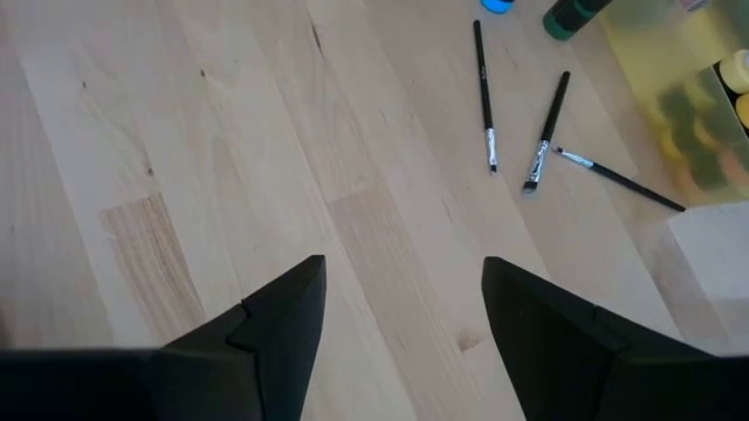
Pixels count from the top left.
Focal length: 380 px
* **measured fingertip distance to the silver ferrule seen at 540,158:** 25 cm
